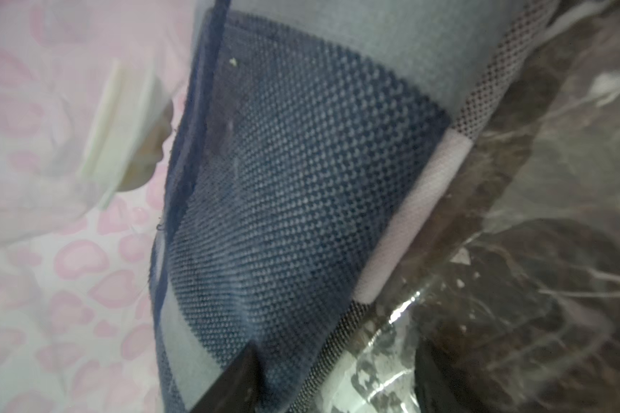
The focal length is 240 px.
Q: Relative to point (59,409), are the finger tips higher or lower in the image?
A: higher
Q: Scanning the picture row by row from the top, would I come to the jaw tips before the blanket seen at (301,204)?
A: no
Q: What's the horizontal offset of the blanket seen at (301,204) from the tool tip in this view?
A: left by 1.0 cm
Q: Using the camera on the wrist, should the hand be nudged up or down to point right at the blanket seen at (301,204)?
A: up
